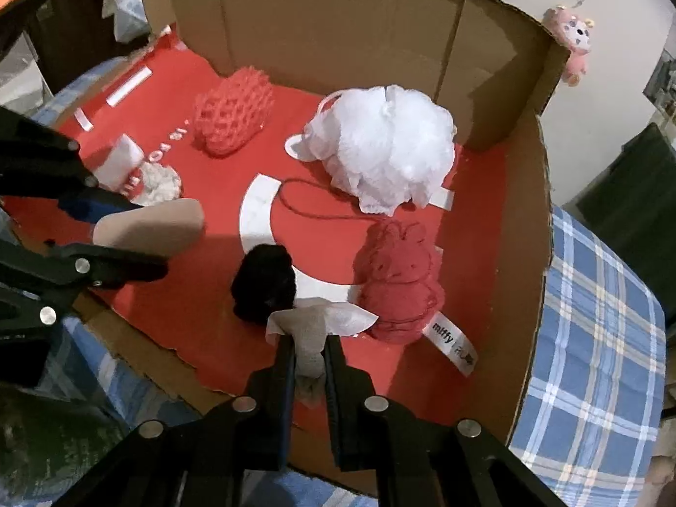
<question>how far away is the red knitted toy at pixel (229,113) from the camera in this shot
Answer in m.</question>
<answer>Approximately 0.182 meters.</answer>
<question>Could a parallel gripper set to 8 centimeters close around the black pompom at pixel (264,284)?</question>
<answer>Yes</answer>
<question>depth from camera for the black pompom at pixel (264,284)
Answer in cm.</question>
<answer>That's 14.2 centimeters.</answer>
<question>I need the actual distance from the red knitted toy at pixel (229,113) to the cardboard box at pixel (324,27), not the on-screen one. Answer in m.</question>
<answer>My estimate is 0.115 meters.</answer>
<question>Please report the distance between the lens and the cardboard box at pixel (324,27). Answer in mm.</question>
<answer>I'd estimate 191 millimeters.</answer>
